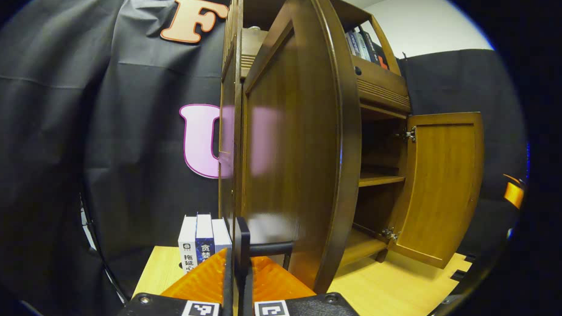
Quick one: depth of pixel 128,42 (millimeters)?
388 millimeters
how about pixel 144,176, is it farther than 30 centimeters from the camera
Yes
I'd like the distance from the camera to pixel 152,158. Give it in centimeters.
53.0 centimeters
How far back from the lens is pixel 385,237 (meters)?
0.595 meters
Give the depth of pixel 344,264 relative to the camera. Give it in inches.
20.0 inches
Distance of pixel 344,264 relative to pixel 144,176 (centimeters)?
71.7 centimeters
